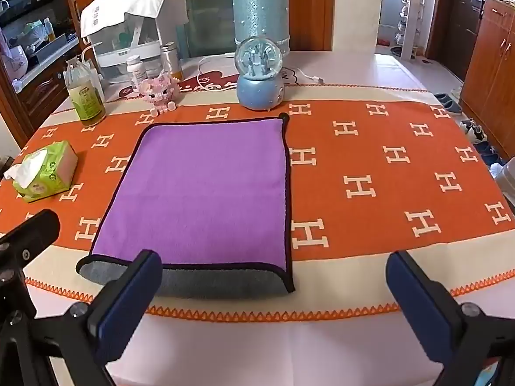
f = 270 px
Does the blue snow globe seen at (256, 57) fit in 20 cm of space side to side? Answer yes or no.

Yes

